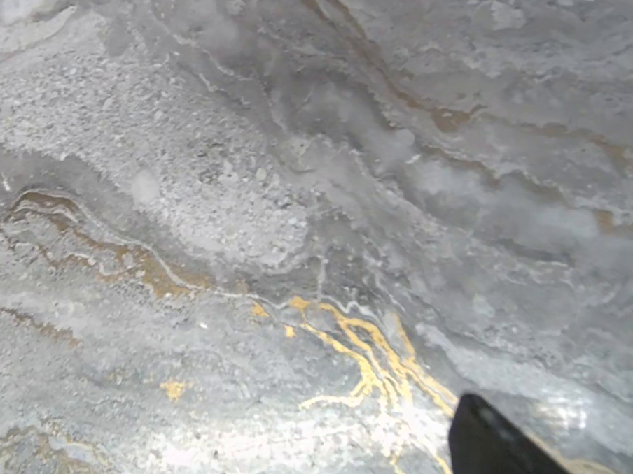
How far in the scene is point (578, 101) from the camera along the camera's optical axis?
166mm

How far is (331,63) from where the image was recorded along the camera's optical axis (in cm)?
16.9

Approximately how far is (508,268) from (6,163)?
20.1 centimetres

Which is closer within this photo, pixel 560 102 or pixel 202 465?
pixel 560 102

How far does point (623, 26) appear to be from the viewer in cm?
16.1

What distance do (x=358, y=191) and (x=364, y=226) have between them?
0.040 ft

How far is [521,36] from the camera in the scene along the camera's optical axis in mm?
164

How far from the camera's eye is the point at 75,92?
0.177 meters

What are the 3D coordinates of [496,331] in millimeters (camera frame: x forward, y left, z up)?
(179, -57, -27)

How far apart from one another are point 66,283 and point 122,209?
0.132 feet

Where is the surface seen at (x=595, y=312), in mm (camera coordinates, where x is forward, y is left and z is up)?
(176, -86, -20)

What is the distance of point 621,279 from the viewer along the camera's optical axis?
17.4 cm

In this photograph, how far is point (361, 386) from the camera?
0.610 feet

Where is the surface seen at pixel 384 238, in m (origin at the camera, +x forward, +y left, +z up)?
(0.177, -0.022, 0.001)

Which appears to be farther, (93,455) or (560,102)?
(93,455)

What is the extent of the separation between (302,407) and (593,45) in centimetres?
15.2

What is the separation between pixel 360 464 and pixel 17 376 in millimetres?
146

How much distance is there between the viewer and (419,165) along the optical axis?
0.172 meters

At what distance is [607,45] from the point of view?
162 mm

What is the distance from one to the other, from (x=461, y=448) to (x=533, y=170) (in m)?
0.096
